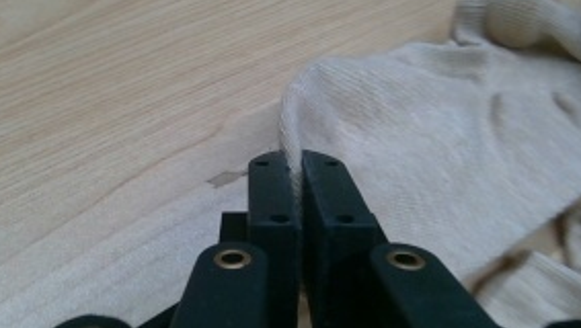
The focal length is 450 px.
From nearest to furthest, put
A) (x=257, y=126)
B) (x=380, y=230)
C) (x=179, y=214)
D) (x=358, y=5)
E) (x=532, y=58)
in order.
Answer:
(x=380, y=230) → (x=179, y=214) → (x=257, y=126) → (x=532, y=58) → (x=358, y=5)

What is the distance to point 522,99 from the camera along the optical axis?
0.570 feet

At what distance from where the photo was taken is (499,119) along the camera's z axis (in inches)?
6.57

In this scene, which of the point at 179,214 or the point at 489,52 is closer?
the point at 179,214

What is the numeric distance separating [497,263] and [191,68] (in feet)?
0.41

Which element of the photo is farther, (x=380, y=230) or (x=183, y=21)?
(x=183, y=21)

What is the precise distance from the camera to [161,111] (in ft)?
0.52

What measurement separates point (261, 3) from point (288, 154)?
12.0 centimetres

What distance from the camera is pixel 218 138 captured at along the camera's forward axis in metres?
0.16

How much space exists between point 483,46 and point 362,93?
0.07 metres

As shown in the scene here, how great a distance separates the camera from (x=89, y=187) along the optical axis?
136 mm

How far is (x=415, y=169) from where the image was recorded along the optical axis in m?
0.14

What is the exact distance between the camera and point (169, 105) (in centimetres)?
16.0

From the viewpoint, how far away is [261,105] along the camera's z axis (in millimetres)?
169

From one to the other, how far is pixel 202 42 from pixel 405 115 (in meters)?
0.09

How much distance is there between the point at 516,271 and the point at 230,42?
13.2cm

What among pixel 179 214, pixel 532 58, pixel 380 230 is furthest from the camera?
pixel 532 58

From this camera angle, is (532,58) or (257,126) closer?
(257,126)

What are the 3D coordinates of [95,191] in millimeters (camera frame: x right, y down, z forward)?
(-62, 9, 135)

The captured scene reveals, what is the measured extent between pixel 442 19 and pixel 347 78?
0.330 feet

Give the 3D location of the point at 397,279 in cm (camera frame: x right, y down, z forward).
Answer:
(1.6, 1.7, 6.8)

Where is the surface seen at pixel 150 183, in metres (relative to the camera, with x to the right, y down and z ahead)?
(-0.045, 0.006, 0.141)

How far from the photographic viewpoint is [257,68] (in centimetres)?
18.0
